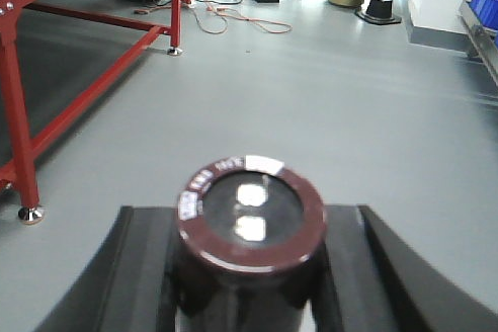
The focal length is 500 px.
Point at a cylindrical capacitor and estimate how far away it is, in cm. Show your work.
Position in the image: (251, 218)
Edges: (176, 258), (316, 263)
Apparent span = sqrt((316 - 176)^2 + (263 - 258)^2) = 140 px
Real span: about 2.6 cm
Depth = focal length * real span / apparent span = 500 * 2.6 / 140 = 9.3 cm
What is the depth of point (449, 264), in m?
1.59
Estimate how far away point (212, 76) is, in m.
2.44
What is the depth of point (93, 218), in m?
1.60
